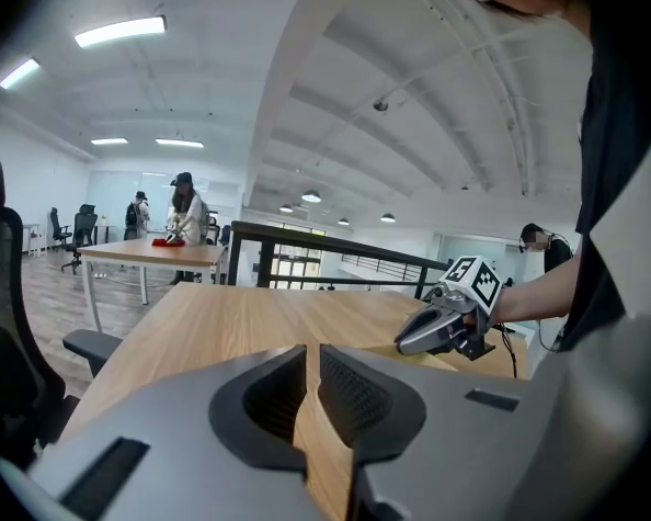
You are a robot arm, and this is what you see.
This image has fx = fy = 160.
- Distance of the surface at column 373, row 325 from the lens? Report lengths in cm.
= 50
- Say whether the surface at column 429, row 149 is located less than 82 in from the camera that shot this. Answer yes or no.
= no
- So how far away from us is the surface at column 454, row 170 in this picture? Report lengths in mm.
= 3744
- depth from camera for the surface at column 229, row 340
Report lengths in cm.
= 29
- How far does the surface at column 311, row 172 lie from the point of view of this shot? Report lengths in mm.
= 5330
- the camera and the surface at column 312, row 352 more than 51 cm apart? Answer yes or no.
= no
